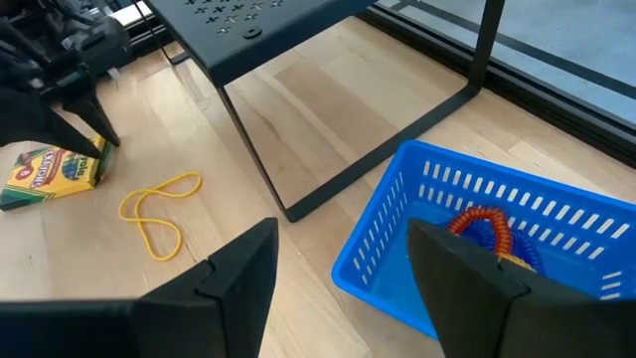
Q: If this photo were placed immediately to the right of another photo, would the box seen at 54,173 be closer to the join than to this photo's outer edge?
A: yes
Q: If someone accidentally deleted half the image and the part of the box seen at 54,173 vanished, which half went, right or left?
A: left
